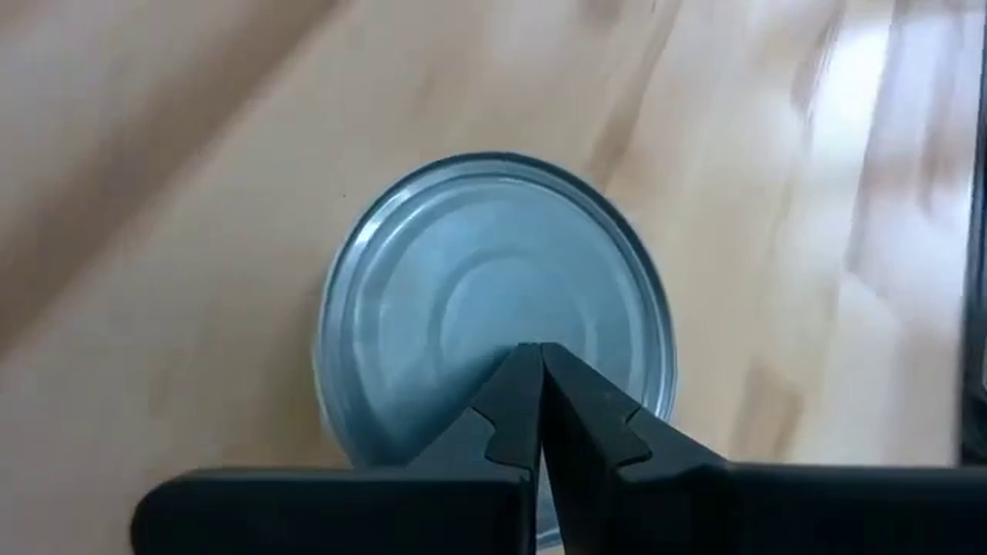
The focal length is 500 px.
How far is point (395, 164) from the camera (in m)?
0.131
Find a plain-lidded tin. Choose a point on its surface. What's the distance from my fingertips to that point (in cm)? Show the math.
Where the fingertips would meet: pixel (543, 369), depth ≈ 11.0 cm
Plain-lidded tin: pixel (491, 261), depth ≈ 12.0 cm
Ahead = object depth - fingertip depth = 12.0 - 11.0 = 1.0 cm
Right of the fingertips ≈ -1.1 cm
Down from the fingertips ≈ -2.4 cm
Total distance = sqrt(ahead^2 + right^2 + down^2) = sqrt(1.0^2 + (-1.1)^2 + (-2.4)^2) = 2.8 cm
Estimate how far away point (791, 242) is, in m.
0.192
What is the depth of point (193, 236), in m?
0.109
